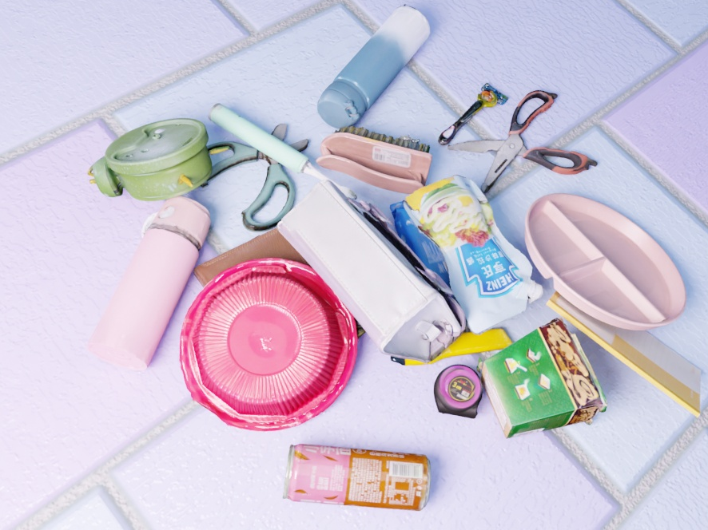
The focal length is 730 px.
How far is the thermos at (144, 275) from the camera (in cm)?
82.6
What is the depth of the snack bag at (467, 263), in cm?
87.4
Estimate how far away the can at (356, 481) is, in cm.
76.3
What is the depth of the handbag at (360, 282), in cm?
82.1
